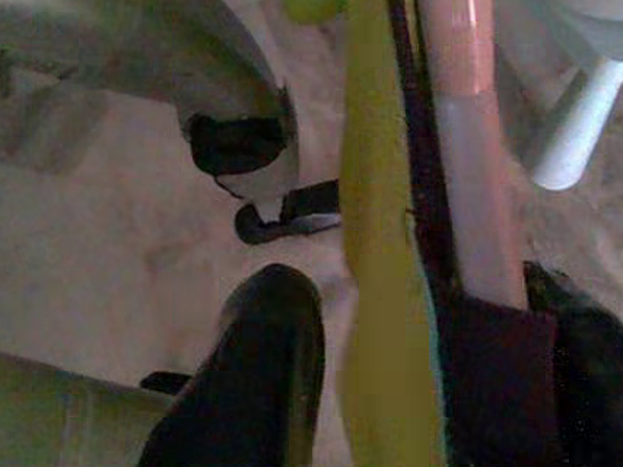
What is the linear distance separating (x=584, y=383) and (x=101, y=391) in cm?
31.1

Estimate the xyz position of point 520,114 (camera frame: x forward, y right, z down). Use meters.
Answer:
(0.842, 0.304, -0.174)

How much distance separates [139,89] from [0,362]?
0.202m

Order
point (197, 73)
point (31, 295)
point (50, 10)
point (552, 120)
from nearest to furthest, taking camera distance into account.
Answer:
point (50, 10)
point (197, 73)
point (552, 120)
point (31, 295)

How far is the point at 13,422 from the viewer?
0.274m

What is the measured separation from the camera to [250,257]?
85.5 cm

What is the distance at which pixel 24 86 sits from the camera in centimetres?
100.5

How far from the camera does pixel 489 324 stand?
0.065m

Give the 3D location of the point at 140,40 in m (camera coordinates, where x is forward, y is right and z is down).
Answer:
(0.371, -0.104, -0.118)

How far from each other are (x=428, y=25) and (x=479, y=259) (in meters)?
0.027

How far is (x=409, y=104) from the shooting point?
6.9cm

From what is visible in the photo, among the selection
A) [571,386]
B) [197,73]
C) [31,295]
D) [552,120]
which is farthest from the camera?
[31,295]

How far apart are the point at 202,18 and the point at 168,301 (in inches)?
20.84

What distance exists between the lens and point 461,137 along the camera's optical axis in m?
0.065

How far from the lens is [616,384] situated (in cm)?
5.8

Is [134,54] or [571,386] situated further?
[134,54]

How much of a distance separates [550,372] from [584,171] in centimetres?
82.5

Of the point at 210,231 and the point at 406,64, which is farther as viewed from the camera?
the point at 210,231

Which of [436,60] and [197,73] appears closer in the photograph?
[436,60]

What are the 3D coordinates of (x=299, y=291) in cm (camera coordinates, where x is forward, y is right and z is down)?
(7.9, -0.2, 0.8)

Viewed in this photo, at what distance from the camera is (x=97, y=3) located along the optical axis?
33.8 centimetres

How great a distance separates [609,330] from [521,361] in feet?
0.036

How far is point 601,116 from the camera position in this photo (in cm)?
65.9
